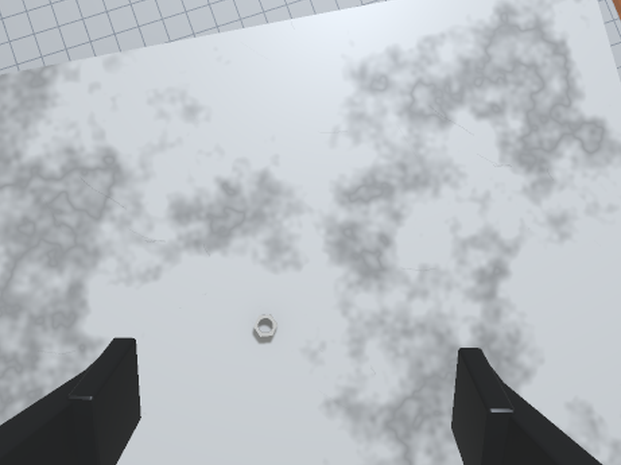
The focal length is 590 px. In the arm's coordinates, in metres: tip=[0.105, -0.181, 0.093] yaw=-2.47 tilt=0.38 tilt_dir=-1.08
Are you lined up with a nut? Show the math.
Nut: pixel (259, 330)
Spot straight below the gripper: (288, 348)
Gap right in the picture ~ -0.014 m
Gap up in the picture ~ 0.008 m
Picture right, in the arm's axes = (cos(yaw), sin(yaw)) = (cos(-2.47), sin(-2.47)) = (-0.783, -0.622)
Picture up, in the arm's axes = (-sin(yaw), cos(yaw)) = (0.622, -0.783)
Move = gap right * picture right + gap up * picture up = -0.014 * (-0.783, -0.622) + 0.008 * (0.622, -0.783) = (0.016, 0.002) m
New position = tip + move = (0.105, -0.181) + (0.016, 0.002) = (0.121, -0.179) m
Distance to move = sqrt(0.016**2 + 0.002**2) = 0.016 m
Lined up (within 0.02 m)? 0.016 < 0.02, so yes
